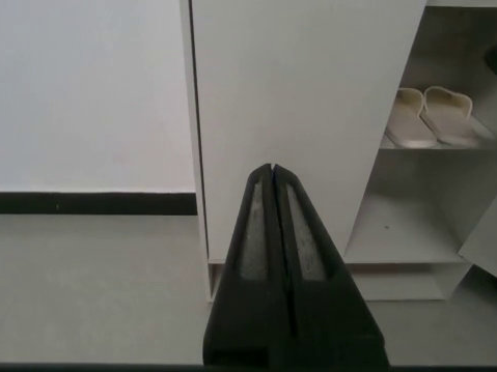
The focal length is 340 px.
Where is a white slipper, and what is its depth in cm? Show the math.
Pixel: (447, 118)
Opposite edges: (423, 110), (481, 124)
Apparent size = sqrt((481 - 423)**2 + (124 - 110)**2) = 60 px
Actual size ~ 11.3 cm
Distance = focal length * actual size / apparent size = 340 * 11.3 / 60 = 64.0 cm
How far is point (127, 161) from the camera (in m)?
0.828
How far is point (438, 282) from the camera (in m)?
0.780
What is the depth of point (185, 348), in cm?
68.1
